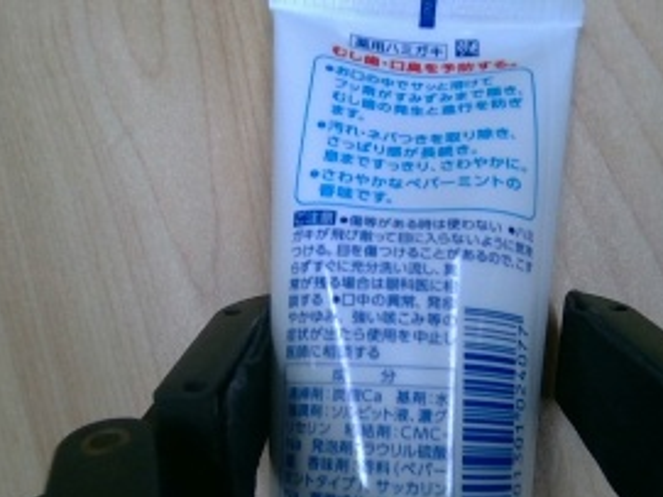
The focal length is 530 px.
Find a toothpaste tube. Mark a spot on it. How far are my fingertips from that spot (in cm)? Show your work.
Where the fingertips would meet: at (418, 324), depth ≈ 11.2 cm
Toothpaste tube: at (424, 82), depth ≈ 8.5 cm
Ahead = object depth − fingertip depth = 8.5 − 11.2 = -2.7 cm
Right of the fingertips ≈ -0.1 cm
Down from the fingertips ≈ -4.0 cm
Straight-line distance = √(ahead² + right² + down²) = √((-2.7)² + (-0.1)² + (-4.0)²) = 4.8 cm
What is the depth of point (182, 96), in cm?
11.1
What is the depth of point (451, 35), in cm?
8.8
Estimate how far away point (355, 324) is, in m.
0.074
